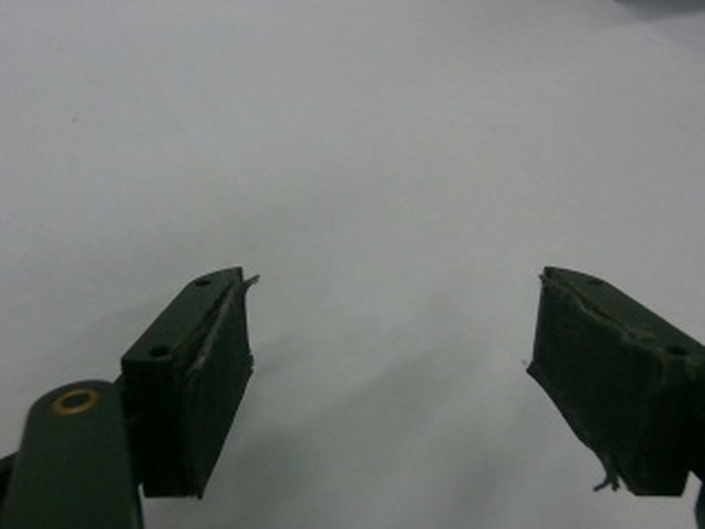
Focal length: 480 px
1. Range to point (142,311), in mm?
Its depth is about 120mm.
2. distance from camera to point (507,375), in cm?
Estimated at 13.1cm.
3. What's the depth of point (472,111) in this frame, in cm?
Looks like 19.8cm.
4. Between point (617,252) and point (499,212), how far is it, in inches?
Estimated: 1.8in.
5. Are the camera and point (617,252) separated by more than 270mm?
No
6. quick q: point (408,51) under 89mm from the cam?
No
